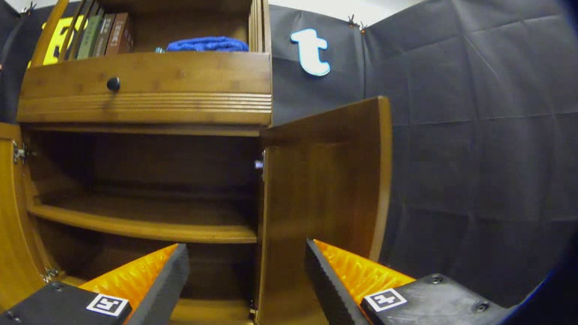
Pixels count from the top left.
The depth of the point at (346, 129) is 17.5 centimetres.
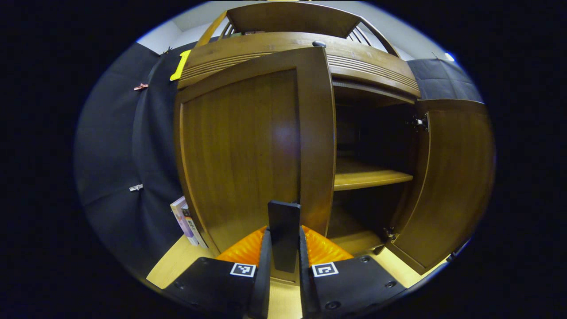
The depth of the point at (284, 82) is 12.6 centimetres.
